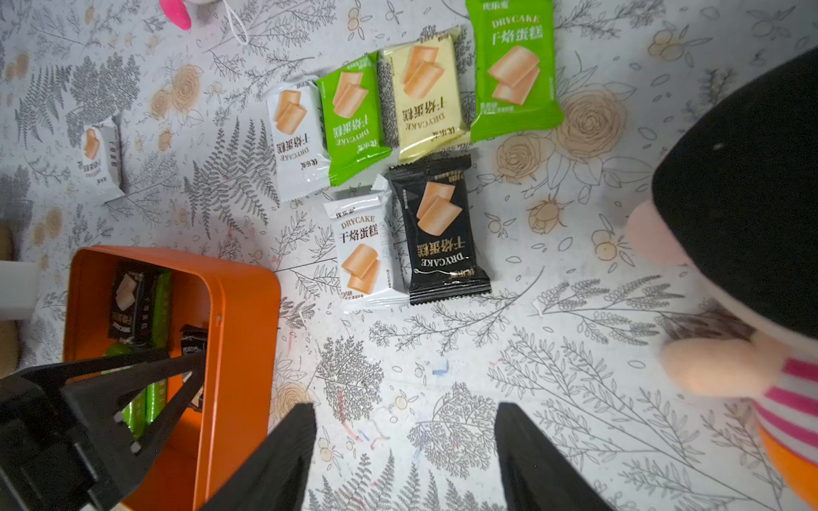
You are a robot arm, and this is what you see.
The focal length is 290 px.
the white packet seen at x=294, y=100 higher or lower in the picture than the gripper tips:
higher
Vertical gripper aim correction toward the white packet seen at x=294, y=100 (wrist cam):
up
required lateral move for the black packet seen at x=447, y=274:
right
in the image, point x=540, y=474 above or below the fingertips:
below
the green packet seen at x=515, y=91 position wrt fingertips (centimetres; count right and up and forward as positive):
+6.3, +9.3, +12.7
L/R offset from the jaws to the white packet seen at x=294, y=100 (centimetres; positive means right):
-8.9
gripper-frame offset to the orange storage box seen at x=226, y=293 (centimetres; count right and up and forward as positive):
-12.6, -2.4, +10.4
